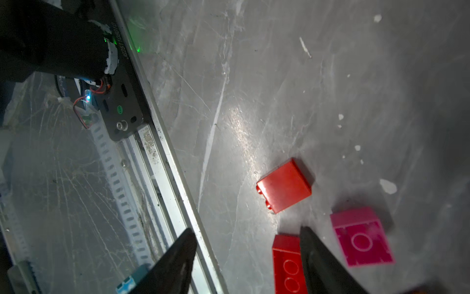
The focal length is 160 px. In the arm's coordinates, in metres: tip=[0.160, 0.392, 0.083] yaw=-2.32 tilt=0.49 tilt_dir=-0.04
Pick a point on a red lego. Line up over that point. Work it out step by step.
Red lego: at (284, 188)
Where the gripper would land: (267, 197)
Offset right in the image: about 0.014 m
Offset up in the image: about 0.009 m
Image right, in the arm's axes = (cos(yaw), sin(yaw)) = (cos(-2.32), sin(-2.32)) = (-0.681, -0.732)
Image up, in the arm's axes = (-sin(yaw), cos(yaw)) = (0.732, -0.681)
Move = offset right * image right + offset up * image up = 0.014 * (-0.681, -0.732) + 0.009 * (0.732, -0.681) = (-0.003, -0.016) m
Target = tip + move = (0.160, 0.392) + (-0.003, -0.016) = (0.157, 0.376) m
Distance to move = sqrt((-0.003)^2 + (-0.016)^2) = 0.016 m
Lined up before moving (within 0.02 m)? 0.016 < 0.02, so yes
